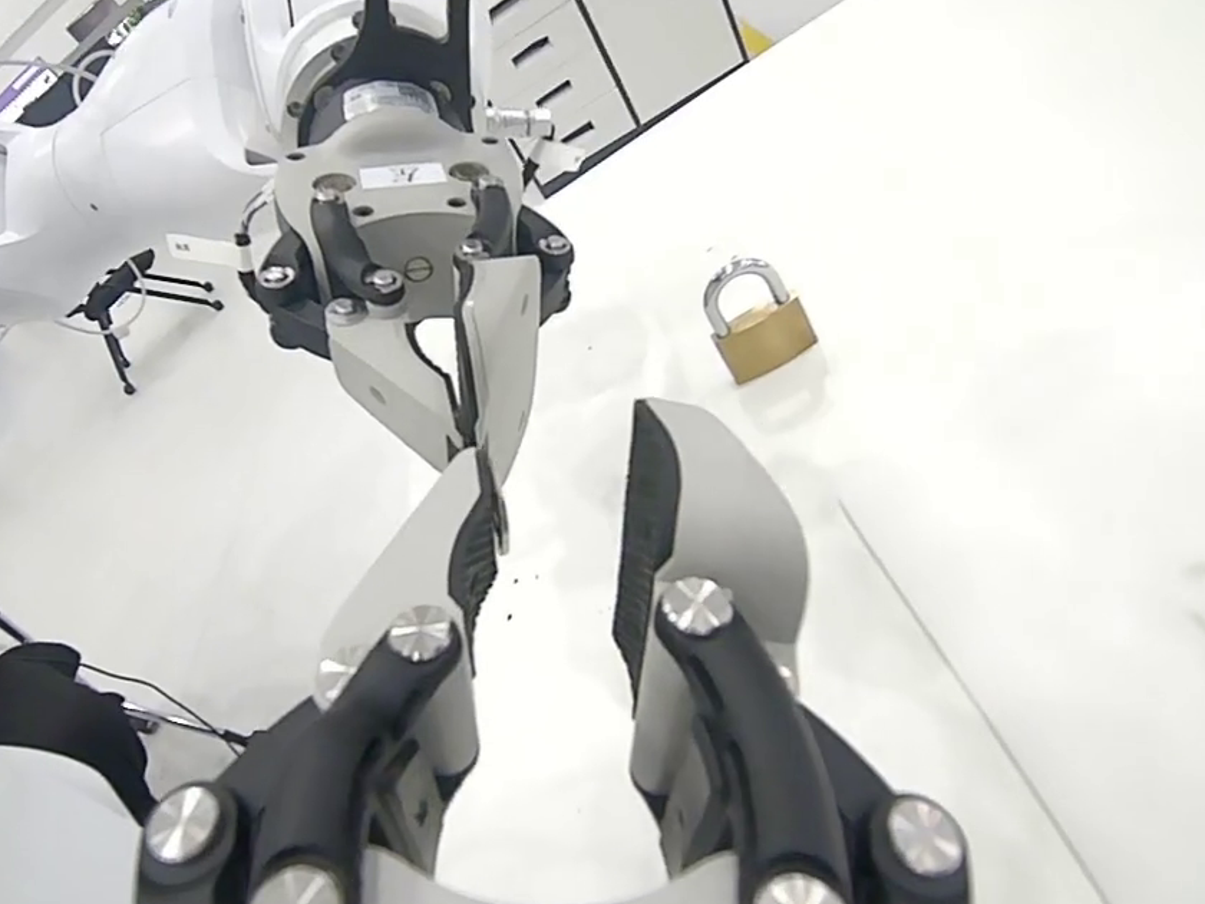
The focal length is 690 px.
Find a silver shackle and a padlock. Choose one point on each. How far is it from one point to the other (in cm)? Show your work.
Silver shackle: pixel (742, 270), depth ≈ 33.6 cm
Padlock: pixel (762, 339), depth ≈ 33.0 cm
Gap across the image ≈ 3.6 cm
Depth gap = 33.6 - 33.0 = 0.6 cm
Total distance = √(gap across the image² + depth gap²) = √(3.6² + 0.6²) = 3.6 cm
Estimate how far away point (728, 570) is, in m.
0.092
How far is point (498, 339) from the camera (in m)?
0.165
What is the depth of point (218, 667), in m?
1.909
